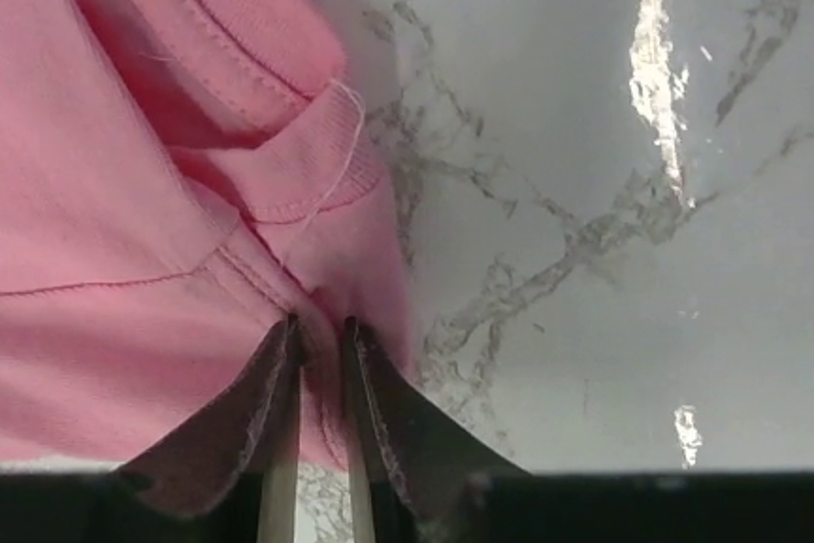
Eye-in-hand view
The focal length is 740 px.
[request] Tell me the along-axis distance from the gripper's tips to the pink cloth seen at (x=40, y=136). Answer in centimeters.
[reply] 2.5 cm
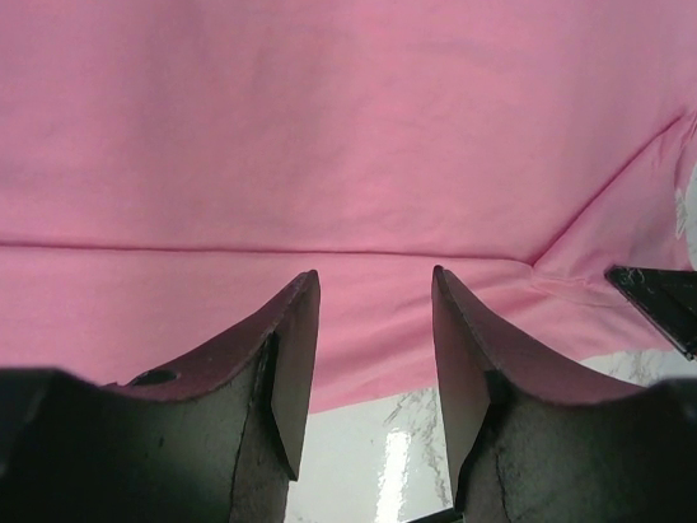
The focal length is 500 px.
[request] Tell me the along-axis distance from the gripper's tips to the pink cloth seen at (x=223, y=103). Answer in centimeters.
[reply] 12.9 cm
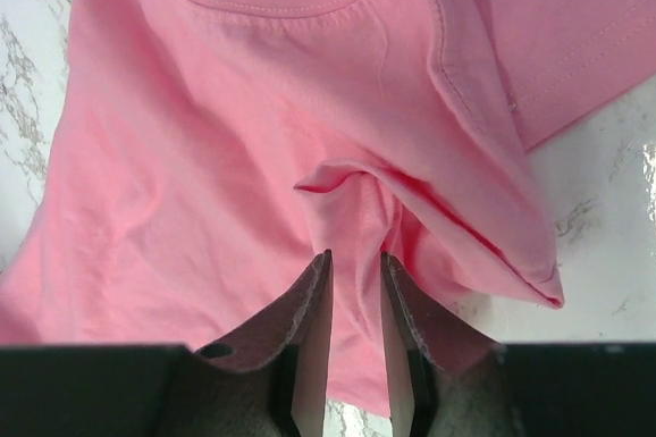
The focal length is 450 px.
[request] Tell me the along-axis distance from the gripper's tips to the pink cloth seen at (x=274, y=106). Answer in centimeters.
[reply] 8.1 cm
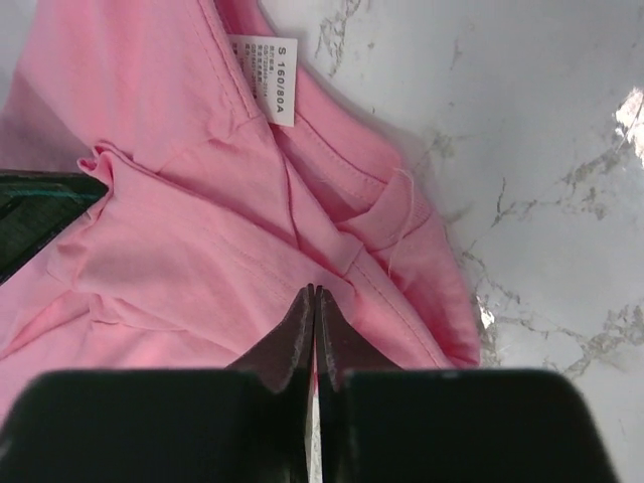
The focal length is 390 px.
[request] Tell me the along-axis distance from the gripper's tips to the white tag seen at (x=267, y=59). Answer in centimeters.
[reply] 6.8 cm
